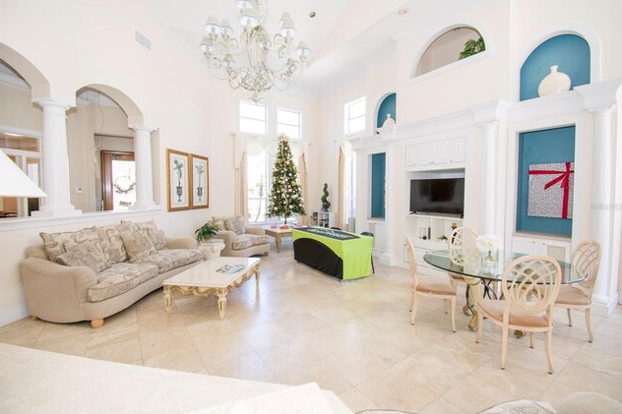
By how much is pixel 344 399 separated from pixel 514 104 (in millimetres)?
4562

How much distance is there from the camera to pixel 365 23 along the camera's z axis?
5.59 metres

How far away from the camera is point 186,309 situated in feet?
12.2

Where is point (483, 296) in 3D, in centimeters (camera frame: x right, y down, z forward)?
(208, 108, 338)

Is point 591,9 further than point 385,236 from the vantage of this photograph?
No

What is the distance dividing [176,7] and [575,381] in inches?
307

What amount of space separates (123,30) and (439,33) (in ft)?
18.0

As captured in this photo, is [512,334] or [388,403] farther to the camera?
[512,334]

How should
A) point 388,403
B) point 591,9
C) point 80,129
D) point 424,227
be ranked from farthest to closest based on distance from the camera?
point 80,129 > point 424,227 > point 591,9 > point 388,403

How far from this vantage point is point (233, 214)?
25.4 ft

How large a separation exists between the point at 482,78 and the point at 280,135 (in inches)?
194

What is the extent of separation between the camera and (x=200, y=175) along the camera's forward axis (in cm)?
671

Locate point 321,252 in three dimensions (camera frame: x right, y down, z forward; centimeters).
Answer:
(19, 83, 514)

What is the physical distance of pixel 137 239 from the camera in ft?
14.1

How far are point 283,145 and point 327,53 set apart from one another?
2539mm

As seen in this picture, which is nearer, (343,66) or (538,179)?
(538,179)

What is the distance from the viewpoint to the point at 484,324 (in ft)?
10.8

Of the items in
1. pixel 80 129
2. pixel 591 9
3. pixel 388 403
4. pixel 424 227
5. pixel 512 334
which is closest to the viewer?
pixel 388 403

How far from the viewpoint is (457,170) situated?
5130 millimetres

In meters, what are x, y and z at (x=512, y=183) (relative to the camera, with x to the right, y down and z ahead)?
(3.14, -0.37, 4.36)

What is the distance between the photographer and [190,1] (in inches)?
215

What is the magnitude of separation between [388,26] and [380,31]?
0.86ft

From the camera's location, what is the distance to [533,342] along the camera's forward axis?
2848 millimetres
